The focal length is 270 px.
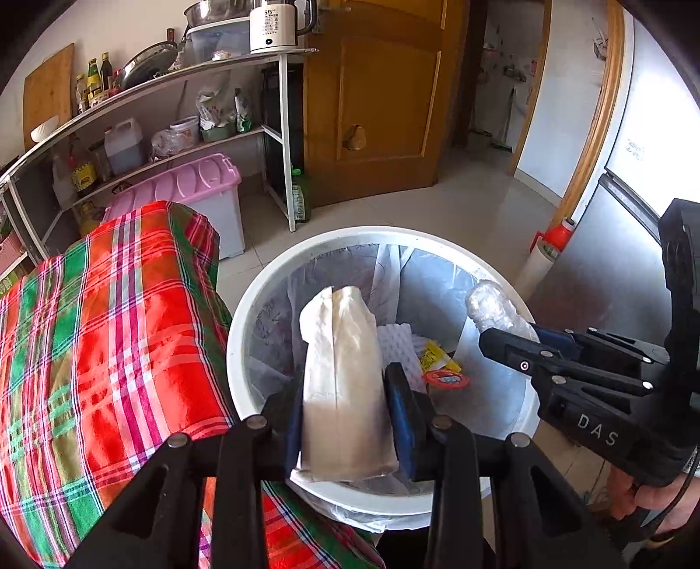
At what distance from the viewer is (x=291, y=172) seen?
0.890 metres

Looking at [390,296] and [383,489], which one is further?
[390,296]

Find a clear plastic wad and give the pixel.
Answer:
(490, 302)

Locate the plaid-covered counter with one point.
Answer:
[110, 342]

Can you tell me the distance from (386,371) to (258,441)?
0.193ft

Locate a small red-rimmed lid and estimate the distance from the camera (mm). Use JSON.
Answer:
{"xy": [446, 379], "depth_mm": 232}

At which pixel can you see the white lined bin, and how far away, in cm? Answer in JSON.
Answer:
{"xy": [245, 315], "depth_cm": 18.3}

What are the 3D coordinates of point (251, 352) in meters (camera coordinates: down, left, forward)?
(0.036, 0.067, 0.179)

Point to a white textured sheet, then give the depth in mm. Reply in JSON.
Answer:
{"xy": [398, 346], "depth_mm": 251}

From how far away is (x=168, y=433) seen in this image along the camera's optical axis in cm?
12.4

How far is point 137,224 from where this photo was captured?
0.258 meters

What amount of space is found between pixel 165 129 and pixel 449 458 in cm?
123.1

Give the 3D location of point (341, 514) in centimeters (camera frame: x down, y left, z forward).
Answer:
(11.7, 0.2, 11.3)

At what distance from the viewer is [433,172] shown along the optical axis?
1.348m

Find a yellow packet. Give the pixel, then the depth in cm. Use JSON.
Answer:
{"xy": [435, 357], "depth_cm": 26.7}

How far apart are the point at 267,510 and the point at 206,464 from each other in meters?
0.078

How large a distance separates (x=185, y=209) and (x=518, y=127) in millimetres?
3648

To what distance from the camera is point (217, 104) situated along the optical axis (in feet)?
2.384

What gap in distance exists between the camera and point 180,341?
0.167m

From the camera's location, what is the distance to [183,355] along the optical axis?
0.526ft

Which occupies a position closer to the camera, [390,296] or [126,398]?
[126,398]

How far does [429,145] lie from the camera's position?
47.03 inches

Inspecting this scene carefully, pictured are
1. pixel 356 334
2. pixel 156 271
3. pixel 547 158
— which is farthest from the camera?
pixel 547 158
